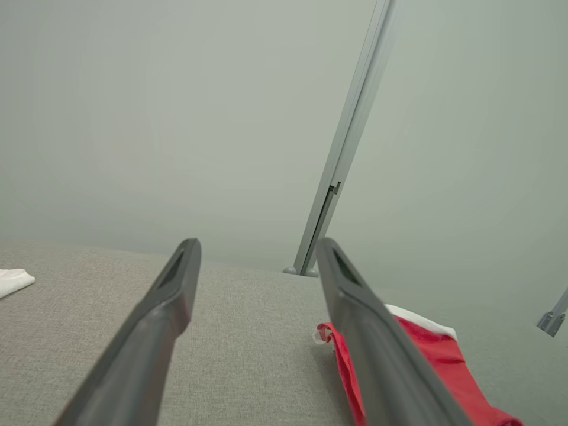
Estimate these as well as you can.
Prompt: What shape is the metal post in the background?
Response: It is long, straight and narrow.

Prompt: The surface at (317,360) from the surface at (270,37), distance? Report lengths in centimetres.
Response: approx. 62.8 cm

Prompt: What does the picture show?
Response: Two grey gripper fingers reach over a grey fabric-like surface with a red and white cloth item on the right, a bit of something white at the left edge, and a pale wall with a metal post behind.

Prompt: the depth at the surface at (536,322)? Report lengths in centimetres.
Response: approx. 111.9 cm

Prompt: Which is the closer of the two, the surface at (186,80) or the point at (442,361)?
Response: the point at (442,361)

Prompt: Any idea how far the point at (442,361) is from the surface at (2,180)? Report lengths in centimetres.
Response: approx. 87.8 cm

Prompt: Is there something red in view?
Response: Yes, there is a red cloth item at the lower right.

